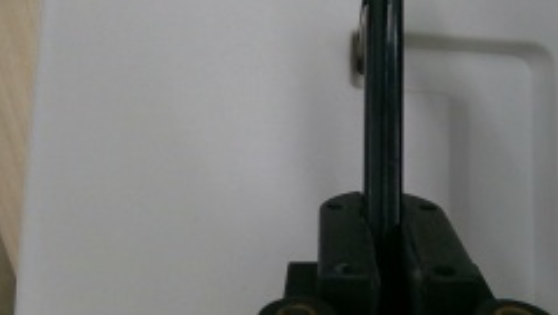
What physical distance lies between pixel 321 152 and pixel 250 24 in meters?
0.044

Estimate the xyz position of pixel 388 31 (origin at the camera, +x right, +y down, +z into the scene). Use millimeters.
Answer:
(19, -22, 88)

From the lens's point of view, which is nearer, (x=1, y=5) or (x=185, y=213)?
(x=185, y=213)

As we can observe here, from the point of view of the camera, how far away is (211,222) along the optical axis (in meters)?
0.140

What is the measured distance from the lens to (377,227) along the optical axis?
0.290 ft

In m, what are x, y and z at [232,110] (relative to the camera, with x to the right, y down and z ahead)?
(-0.013, -0.013, 0.147)

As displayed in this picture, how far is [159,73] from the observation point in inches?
5.96

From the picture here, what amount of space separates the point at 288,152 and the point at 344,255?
0.064 metres

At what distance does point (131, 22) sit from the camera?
153 millimetres

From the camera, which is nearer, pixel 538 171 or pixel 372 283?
pixel 372 283

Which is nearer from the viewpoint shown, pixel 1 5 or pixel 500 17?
pixel 500 17

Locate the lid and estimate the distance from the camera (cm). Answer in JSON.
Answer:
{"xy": [183, 150], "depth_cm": 14.6}

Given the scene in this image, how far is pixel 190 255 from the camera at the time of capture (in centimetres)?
13.8

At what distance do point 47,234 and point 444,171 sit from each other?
0.346 ft

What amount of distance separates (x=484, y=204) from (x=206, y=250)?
0.251 feet

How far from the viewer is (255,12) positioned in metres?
0.154

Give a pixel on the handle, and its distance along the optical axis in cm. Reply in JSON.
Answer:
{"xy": [384, 66], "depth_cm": 8.9}

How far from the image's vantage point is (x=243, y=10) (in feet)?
0.506

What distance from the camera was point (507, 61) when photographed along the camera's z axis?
0.141 metres
